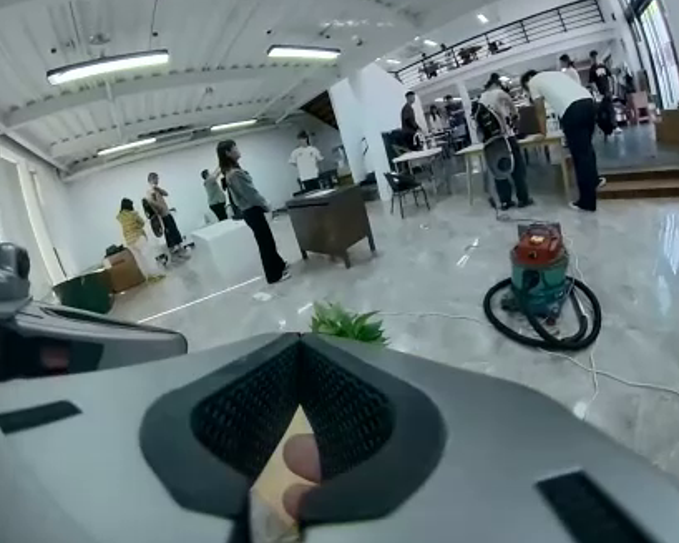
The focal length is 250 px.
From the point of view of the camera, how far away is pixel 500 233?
2.27 m

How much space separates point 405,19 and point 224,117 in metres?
3.90

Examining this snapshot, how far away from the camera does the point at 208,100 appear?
3.50m

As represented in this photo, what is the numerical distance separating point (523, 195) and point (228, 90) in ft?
15.74

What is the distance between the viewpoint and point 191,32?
1562 millimetres

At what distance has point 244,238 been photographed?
3.16 m

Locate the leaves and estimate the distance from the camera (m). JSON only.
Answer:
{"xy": [349, 324], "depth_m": 0.532}

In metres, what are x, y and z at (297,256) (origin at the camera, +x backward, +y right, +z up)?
(-3.196, -0.528, 0.182)

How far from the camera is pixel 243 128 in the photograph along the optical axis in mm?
4369

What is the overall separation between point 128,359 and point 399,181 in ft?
11.96

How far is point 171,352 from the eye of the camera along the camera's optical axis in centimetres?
13.2

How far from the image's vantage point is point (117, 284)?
3370 mm

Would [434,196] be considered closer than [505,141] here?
No

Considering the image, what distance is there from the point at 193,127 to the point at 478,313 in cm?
576.4

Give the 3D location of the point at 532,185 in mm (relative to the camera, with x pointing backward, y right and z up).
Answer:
(-2955, 2694, 1031)

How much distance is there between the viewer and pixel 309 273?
2661mm

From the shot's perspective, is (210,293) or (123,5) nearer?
(123,5)

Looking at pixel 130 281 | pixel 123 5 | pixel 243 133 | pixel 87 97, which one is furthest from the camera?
pixel 243 133
